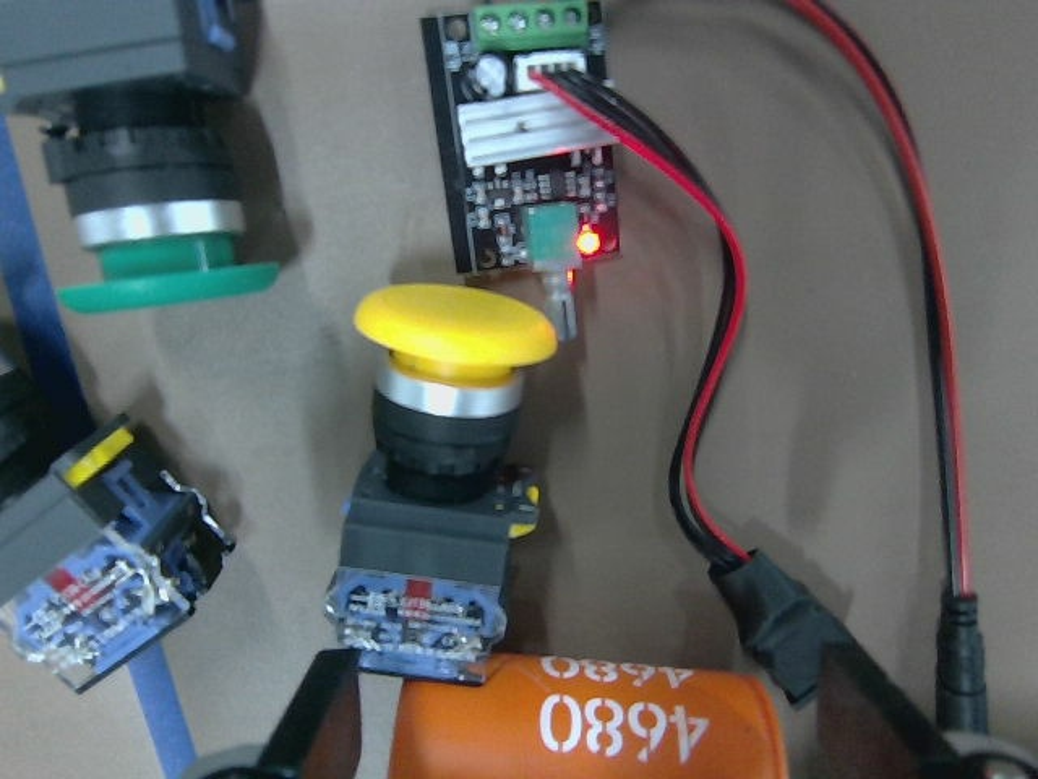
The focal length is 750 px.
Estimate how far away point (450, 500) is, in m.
0.15
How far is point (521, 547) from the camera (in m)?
0.18
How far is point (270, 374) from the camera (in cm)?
16.9
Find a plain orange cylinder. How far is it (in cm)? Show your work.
Position in the image: (549, 718)
Edges: (398, 716), (776, 716)
Span in the image = 776 - 398 = 378 px
Actual span: about 8.0 cm
Depth = focal length * actual span / span in the image = 750 * 8.0 / 378 = 15.9 cm
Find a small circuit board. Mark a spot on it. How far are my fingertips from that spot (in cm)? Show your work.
Where the fingertips would meet: at (581, 662), depth: about 16.0 cm
Small circuit board: at (521, 153), depth: about 14.6 cm
Forward = object depth - fingertip depth = 14.6 - 16.0 = -1.4 cm
Right of the fingertips: about -1.3 cm
Down from the fingertips: about -10.4 cm
Total distance = sqrt(forward^2 + right^2 + down^2) = sqrt((-1.4)^2 + (-1.3)^2 + (-10.4)^2) = 10.6 cm
